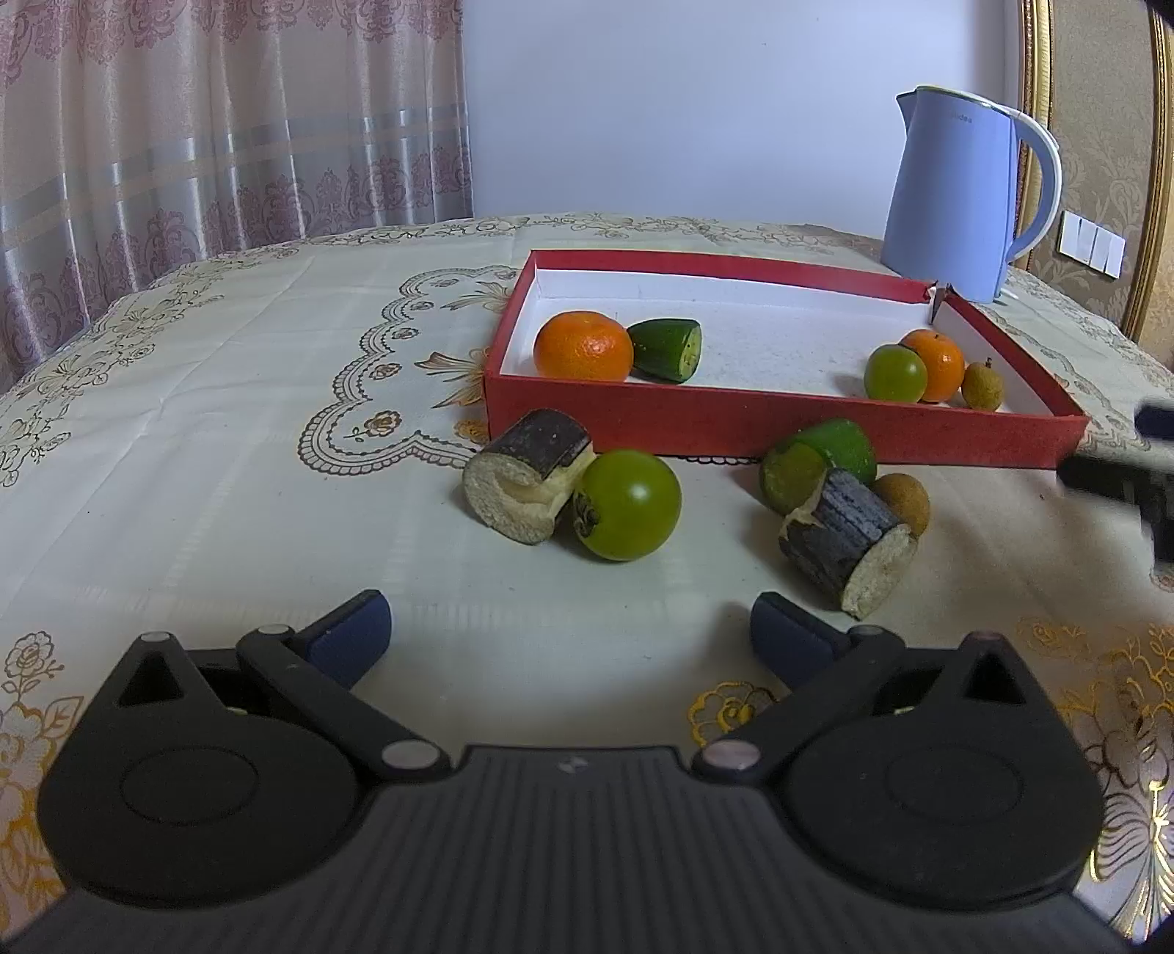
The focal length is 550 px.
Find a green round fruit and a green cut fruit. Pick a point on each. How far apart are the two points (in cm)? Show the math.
Green round fruit: at (625, 505), depth ≈ 15.5 cm
Green cut fruit: at (666, 346), depth ≈ 24.1 cm
Gap in the image plane ≈ 7.0 cm
Depth gap = 24.1 - 15.5 = 8.6 cm
Total distance = sqrt(gap in the image plane^2 + depth gap^2) = sqrt(7.0^2 + 8.6^2) = 11.1 cm
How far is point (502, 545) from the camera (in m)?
0.17
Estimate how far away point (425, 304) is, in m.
0.36
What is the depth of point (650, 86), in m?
0.92
